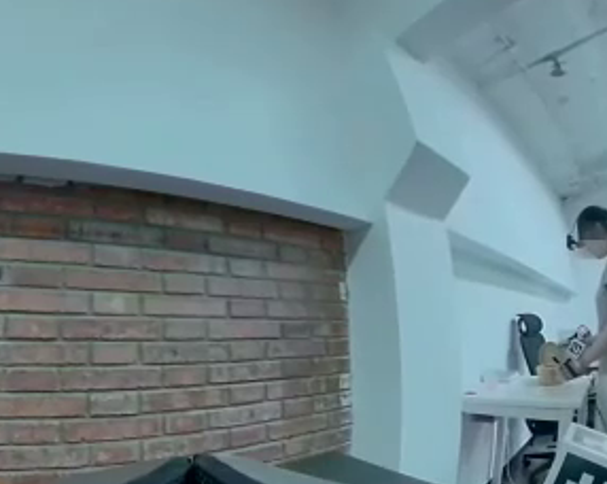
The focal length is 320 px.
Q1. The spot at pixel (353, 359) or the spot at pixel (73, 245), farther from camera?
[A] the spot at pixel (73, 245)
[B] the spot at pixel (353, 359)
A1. [B]

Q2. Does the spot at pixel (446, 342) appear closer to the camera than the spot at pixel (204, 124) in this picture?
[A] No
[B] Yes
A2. [A]

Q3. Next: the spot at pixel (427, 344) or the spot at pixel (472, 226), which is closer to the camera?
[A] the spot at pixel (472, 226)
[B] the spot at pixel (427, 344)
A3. [B]

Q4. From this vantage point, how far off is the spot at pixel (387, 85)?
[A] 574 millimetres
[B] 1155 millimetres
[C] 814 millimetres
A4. [B]

